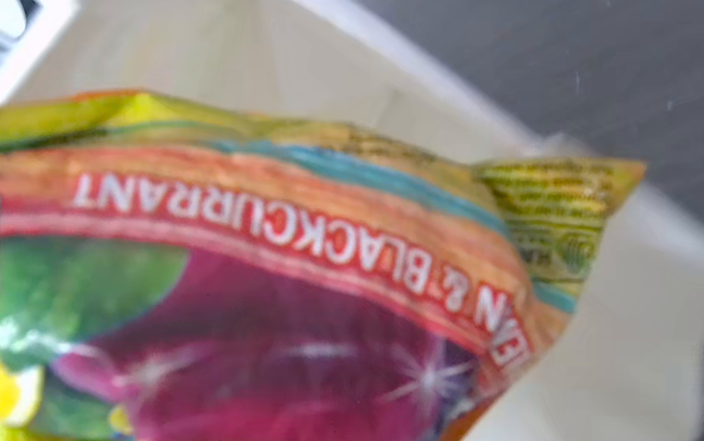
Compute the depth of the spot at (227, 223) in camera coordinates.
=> Looking through the camera, the spot at (227, 223) is about 6.2 cm away.
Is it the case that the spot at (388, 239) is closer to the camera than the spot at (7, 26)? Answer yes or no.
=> Yes
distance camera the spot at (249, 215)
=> Relative to the camera, the spot at (249, 215) sits at a depth of 6.3 cm.
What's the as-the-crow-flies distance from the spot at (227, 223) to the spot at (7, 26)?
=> A string stretched from the spot at (227, 223) to the spot at (7, 26) would measure 71.8 cm.
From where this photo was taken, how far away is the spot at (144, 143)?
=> As far as I can tell, the spot at (144, 143) is 6.6 cm from the camera.
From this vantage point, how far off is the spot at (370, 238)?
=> The spot at (370, 238) sits 6.7 cm from the camera.
